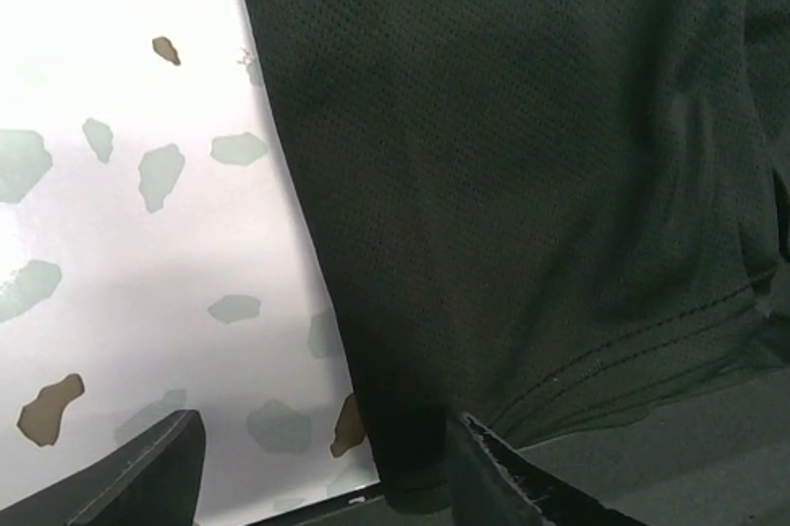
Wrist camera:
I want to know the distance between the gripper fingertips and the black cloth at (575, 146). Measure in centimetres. 9.0 cm
